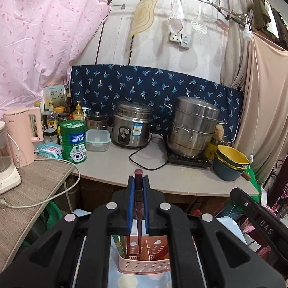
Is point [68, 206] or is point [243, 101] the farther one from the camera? Checking point [68, 206] against point [243, 101], the farther from the camera turns out to be point [243, 101].
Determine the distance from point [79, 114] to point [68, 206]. distance from point [79, 114] to point [68, 206] is roughly 0.599 m
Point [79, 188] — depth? From the viewpoint of this photo, point [79, 188] is 0.740 m away.
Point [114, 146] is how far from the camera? From the viewpoint of this photo, point [114, 146] is 0.825 m away.
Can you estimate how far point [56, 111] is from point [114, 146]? As the crow flies, point [114, 146] to point [56, 111] is 0.502 m.
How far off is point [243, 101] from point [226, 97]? The real-world distance between point [226, 97] and point [243, 101] is approximately 0.172 m.
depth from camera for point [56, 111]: Judging by eye, point [56, 111] is 0.806 m from the camera.
